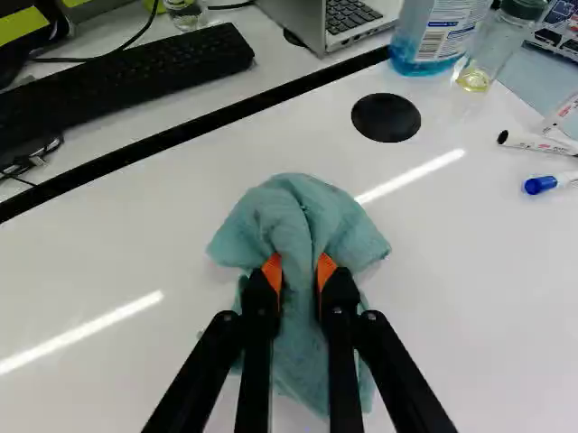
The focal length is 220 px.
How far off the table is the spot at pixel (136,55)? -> Its height is 1.1 inches.
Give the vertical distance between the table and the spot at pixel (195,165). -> It's 0.0 inches up.
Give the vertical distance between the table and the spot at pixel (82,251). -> It's 0.0 inches up.
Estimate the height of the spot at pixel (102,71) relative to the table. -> Its height is 1.2 inches.
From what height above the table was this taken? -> The camera is at 8.4 inches.
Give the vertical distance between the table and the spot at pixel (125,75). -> It's 1.1 inches up.
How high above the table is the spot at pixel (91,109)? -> It's 0.7 inches up.
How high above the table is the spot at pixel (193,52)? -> Its height is 1.1 inches.
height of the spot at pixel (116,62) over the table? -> It's 1.1 inches up.
